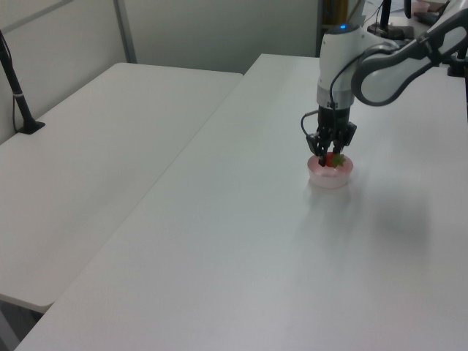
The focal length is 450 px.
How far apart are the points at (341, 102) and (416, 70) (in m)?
0.195
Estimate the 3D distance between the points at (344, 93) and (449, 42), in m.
0.242
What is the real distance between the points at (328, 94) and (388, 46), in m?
0.159
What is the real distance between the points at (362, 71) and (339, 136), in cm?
24.6
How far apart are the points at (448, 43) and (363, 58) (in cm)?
16.4
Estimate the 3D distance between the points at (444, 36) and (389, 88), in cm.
12.9
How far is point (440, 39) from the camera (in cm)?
81.4
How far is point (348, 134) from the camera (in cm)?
112.9
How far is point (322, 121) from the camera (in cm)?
106.4
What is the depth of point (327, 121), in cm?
105.3
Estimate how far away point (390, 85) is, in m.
0.867
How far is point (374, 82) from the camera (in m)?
0.868
